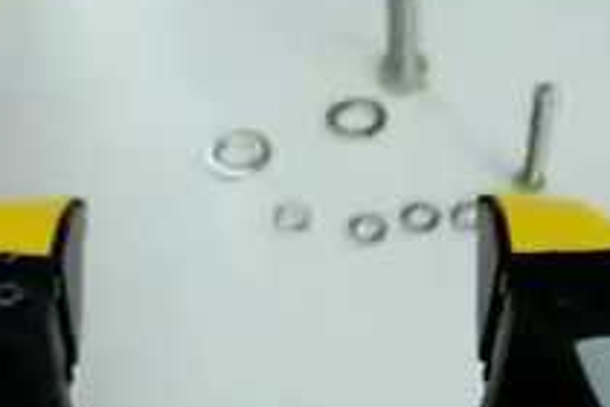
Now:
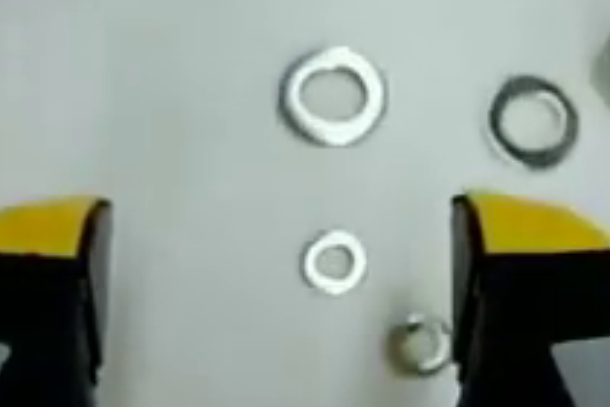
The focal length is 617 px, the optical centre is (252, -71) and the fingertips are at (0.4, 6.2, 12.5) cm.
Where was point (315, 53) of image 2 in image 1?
[213, 139]
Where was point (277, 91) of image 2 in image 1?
[201, 164]
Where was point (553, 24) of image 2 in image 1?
[343, 74]
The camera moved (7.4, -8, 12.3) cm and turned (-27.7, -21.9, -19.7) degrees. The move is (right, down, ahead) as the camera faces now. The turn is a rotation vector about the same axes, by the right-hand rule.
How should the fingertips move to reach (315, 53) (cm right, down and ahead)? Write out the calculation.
Same point in image 1: (213, 139)
Lens distortion: small
With the camera's turn undone = (213, 139) rotated by (27.7, 21.9, 19.7) degrees = (435, -147)
Disparity in y = -147 − 53 = -200 px
Pixels from centre = -147 − (-71) = -76 px
Depth = (focal length × move down − pixels from centre × move ahead) ÷ disparity = (617 × (-8) − (-76) × 12.3) ÷ (-200) = (-4936 − (-934.8)) ÷ (-200) = -4001.2 ÷ (-200) = 20.0 cm
Right of the camera = (x − centre x) × depth ÷ focal length = (315 − 252) × 20.0 ÷ 617 = 2.0 cm
Down from the camera = (y − centre y) × depth ÷ focal length = (53 − (-71)) × 20.0 ÷ 617 = 4.0 cm
From the fingertips = (right, down, depth) − fingertips = (2.0, 4.0, 20.0) − (0.4, 6.2, 12.5) = (1.6, -2.2, 7.5) cm
Between the fingers? no
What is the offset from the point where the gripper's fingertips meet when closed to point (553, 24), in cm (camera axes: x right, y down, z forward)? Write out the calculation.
Same point in image 1: (343, 74)
Lens distortion: large, but it mostly cancels out here
With the camera's turn undone = (343, 74) rotated by (27.7, 21.9, 19.7) degrees = (600, -158)
Disparity in y = -158 − 24 = -182 px
Pixels from centre = -158 − (-71) = -87 px
Depth = (focal length × move down − pixels from centre × move ahead) ÷ disparity = (617 × (-8) − (-87) × 12.3) ÷ (-182) = (-4936 − (-1070.1)) ÷ (-182) = -3865.9 ÷ (-182) = 21.2 cm
Right of the camera ≈ 11.3 cm
Down from the camera ≈ 3.6 cm
From the fingertips = (right, down, depth) − fingertips = (11.3, 3.6, 21.2) − (0.4, 6.2, 12.5) = (10.9, -2.6, 8.7) cm
Between the fingers? no
